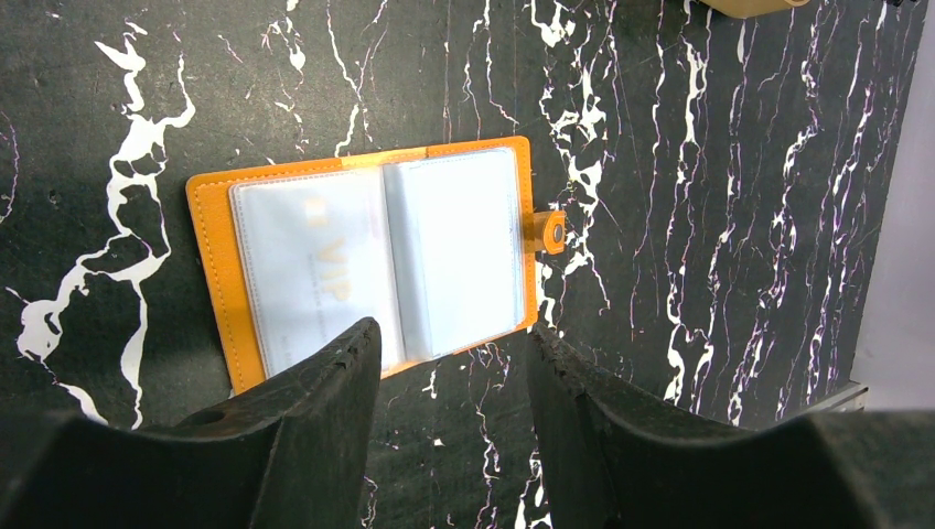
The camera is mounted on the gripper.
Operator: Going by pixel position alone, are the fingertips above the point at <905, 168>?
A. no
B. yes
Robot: A
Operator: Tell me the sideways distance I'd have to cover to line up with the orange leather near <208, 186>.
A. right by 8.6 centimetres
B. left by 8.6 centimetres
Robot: B
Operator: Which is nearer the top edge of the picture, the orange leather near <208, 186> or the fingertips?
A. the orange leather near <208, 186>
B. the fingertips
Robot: A
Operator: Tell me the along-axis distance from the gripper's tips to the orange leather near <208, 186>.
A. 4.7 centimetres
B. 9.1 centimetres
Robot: A
